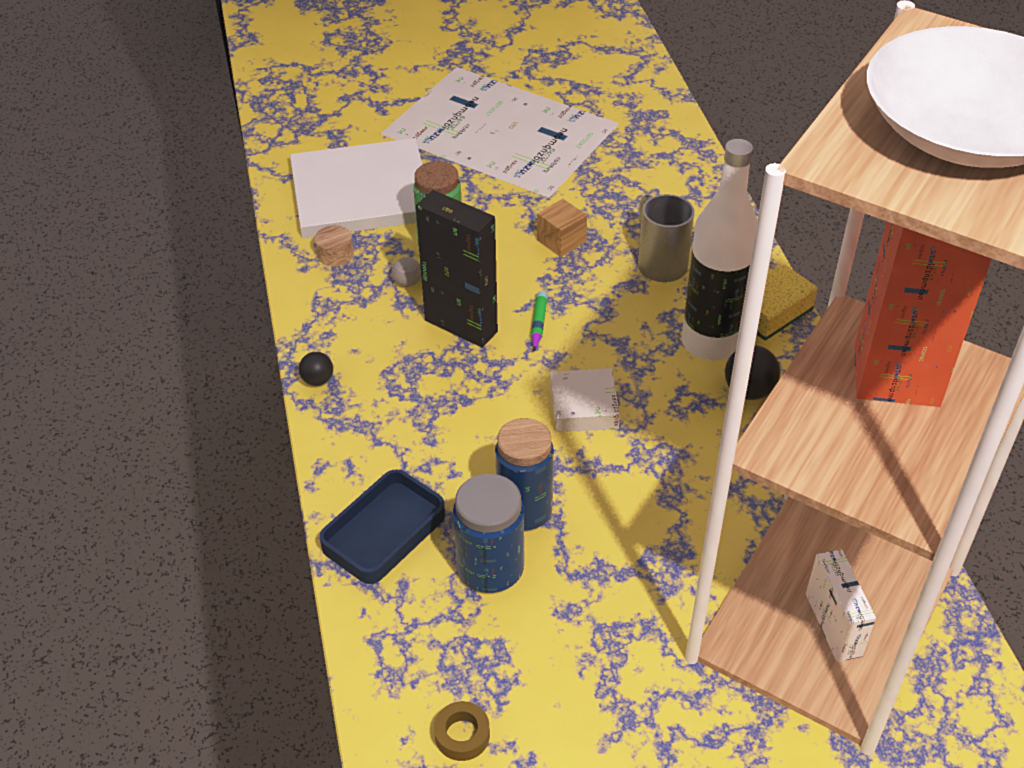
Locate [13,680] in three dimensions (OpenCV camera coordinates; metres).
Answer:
(-0.907, 0.540, 2.373)

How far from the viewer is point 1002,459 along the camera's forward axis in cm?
127.1

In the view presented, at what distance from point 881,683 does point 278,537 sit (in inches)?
59.94

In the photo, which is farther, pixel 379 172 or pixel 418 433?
pixel 379 172

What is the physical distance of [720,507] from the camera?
115.2 centimetres

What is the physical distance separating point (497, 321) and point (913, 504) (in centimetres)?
70.5

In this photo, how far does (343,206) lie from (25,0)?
2.664m

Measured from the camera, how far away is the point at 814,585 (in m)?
1.358

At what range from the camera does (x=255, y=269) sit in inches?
123.36

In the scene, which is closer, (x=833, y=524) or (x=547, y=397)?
(x=833, y=524)

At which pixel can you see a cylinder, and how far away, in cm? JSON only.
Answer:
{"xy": [334, 245], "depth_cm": 175.2}

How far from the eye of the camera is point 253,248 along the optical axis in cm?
318.6

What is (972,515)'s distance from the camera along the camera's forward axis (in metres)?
1.342

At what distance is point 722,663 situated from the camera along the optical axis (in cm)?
133.3

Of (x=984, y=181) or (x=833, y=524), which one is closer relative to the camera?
(x=984, y=181)

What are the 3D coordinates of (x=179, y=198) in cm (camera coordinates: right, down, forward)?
(-84.7, -47.3, 332.1)

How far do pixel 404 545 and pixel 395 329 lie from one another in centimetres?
36.1

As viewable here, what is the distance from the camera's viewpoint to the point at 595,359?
164.5 centimetres
